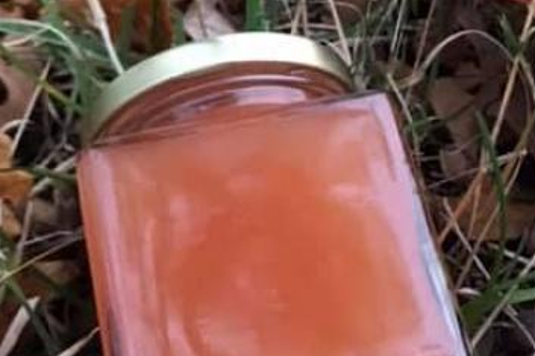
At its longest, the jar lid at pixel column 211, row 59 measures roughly 50 millimeters.
